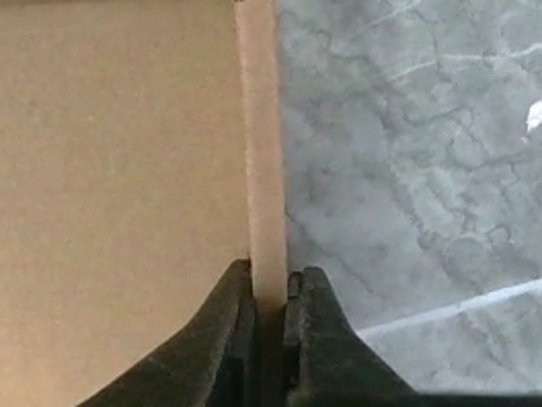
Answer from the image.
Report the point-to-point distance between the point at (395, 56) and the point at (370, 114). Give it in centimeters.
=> 1cm
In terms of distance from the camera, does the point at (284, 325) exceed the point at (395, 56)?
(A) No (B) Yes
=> (A)
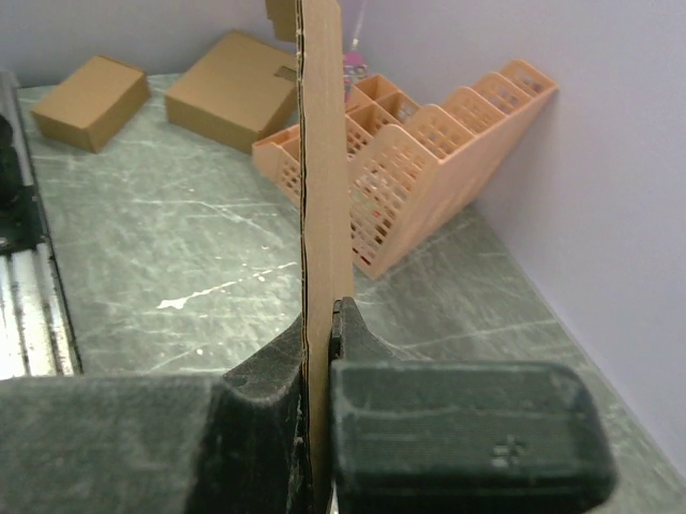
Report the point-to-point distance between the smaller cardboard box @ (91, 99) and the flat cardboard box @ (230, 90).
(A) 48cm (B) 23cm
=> (B)
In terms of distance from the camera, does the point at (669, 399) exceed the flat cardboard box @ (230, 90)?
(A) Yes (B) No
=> (B)
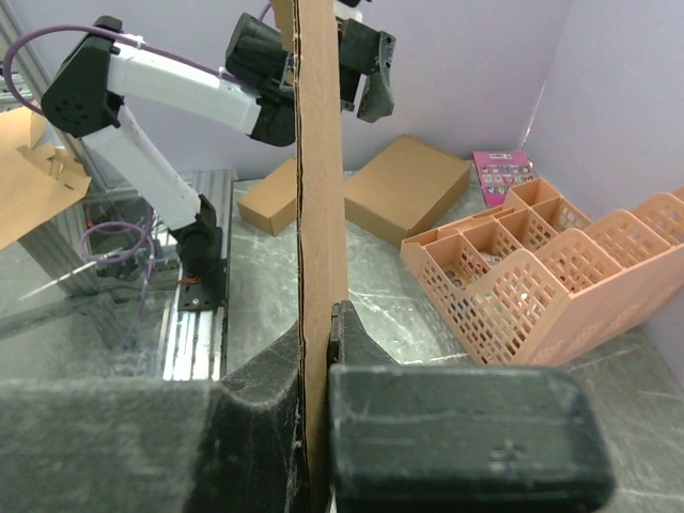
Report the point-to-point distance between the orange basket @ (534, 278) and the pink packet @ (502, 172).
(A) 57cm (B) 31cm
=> (A)
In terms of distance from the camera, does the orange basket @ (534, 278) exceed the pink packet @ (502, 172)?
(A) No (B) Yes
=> (A)
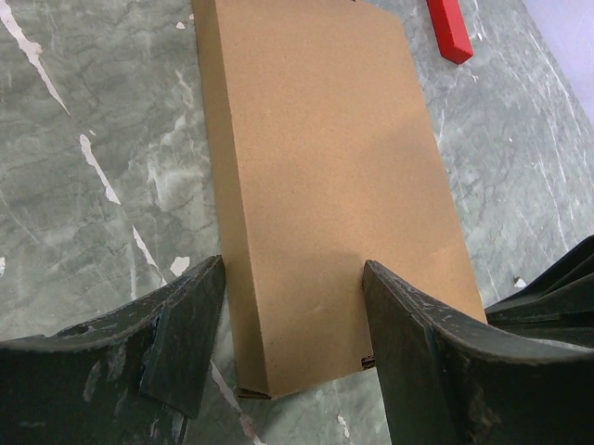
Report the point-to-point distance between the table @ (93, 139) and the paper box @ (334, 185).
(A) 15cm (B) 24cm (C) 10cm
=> (C)
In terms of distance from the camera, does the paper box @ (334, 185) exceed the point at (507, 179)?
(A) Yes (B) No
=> (B)
